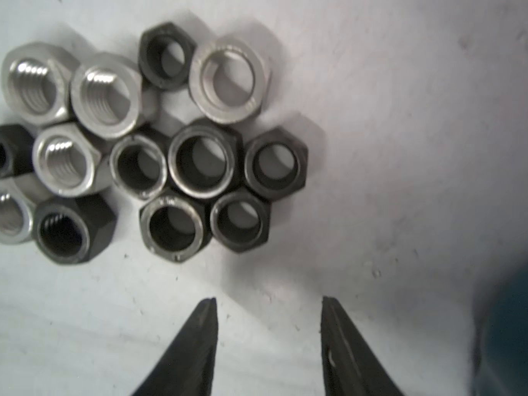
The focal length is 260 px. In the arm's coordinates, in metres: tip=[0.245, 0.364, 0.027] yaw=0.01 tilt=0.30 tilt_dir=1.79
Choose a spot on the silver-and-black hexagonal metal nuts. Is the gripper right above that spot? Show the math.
Silver-and-black hexagonal metal nuts: at (175, 164)
Spot straight below the gripper: (275, 297)
Error right in the image: about -0.032 m
Error up in the image: about 0.052 m
Image right, in the arm's axes = (cos(yaw), sin(yaw)) = (cos(0.01), sin(0.01)) = (1.000, 0.010)
Image up, in the arm's axes = (-sin(yaw), cos(yaw)) = (-0.010, 1.000)
Move = error right * image right + error up * image up = -0.032 * (1.000, 0.010) + 0.052 * (-0.010, 1.000) = (-0.033, 0.052) m
New position = tip + move = (0.245, 0.364) + (-0.033, 0.052) = (0.212, 0.416) m
Distance to move = sqrt((-0.033)^2 + 0.052^2) = 0.062 m
Lined up (within 0.02 m)? 0.062 >= 0.02, so no
